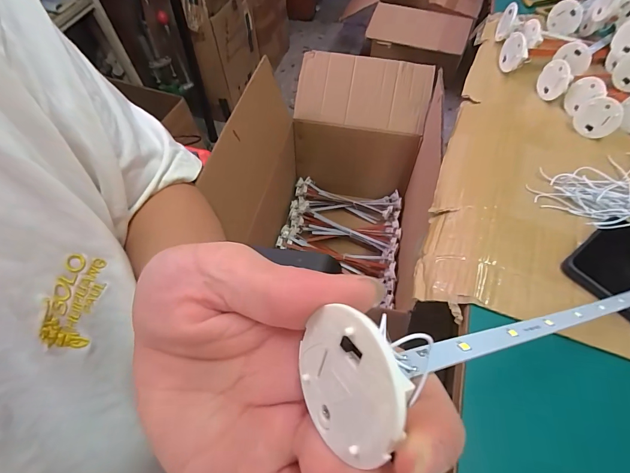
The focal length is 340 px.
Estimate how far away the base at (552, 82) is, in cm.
37.1
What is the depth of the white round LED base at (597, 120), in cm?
33.7
